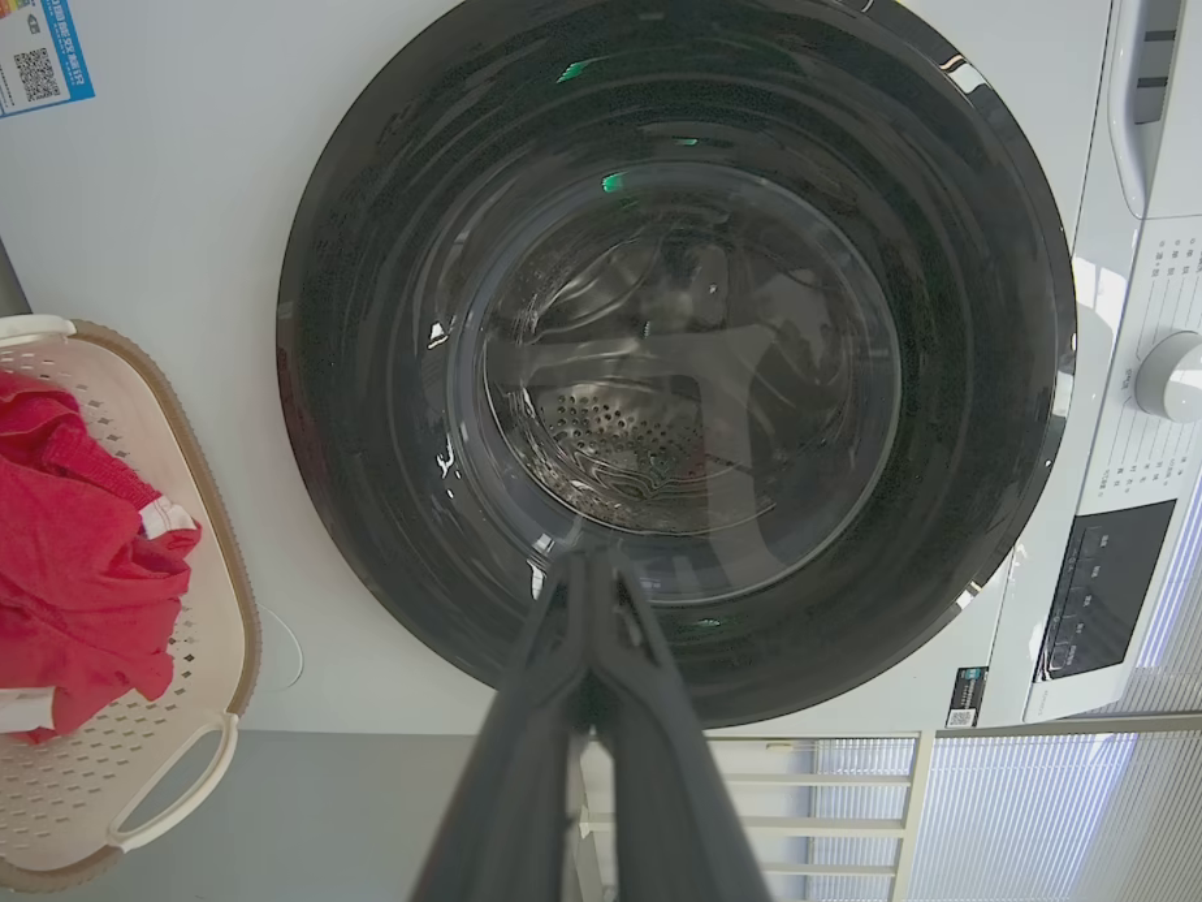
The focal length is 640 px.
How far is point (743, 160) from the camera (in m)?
0.327
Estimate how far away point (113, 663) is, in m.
0.315
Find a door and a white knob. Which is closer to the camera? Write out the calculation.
Door: at (674, 352), depth ≈ 40.9 cm
White knob: at (1188, 375), depth ≈ 33.7 cm
Compare the depths: 33.7 < 40.9
Closer: white knob
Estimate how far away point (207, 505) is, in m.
0.419
